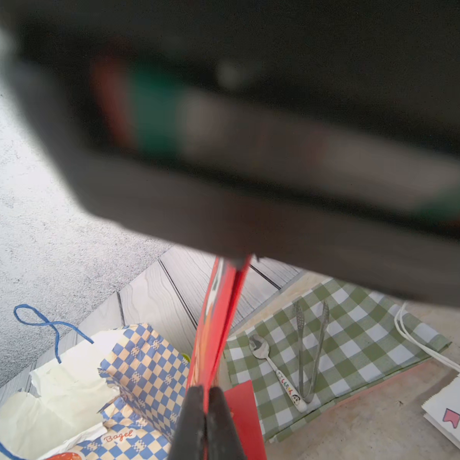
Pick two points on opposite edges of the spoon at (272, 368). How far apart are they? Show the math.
Real span ≈ 14.9 cm
Edges: (251, 335), (301, 412)
Span in pixels = √((301 − 251)² + (412 − 335)²) = 92 px
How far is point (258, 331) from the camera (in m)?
0.518
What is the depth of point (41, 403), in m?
0.357
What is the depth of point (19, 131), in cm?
48.4
